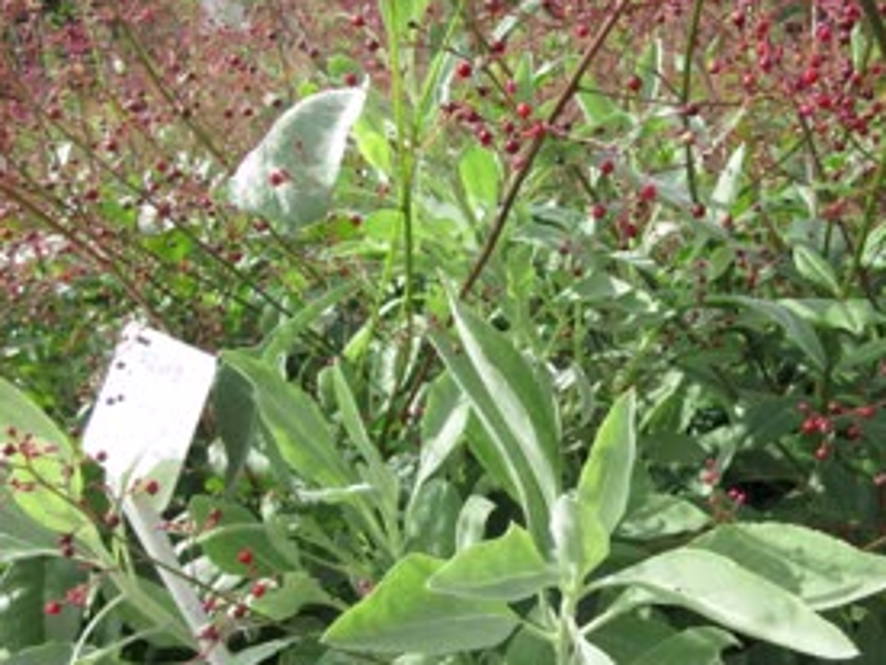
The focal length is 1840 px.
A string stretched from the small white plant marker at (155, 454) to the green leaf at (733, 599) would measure 214 mm.
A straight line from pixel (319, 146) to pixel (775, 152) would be 326 mm long.
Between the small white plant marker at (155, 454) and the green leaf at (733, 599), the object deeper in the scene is the small white plant marker.
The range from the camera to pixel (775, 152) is 841 mm.
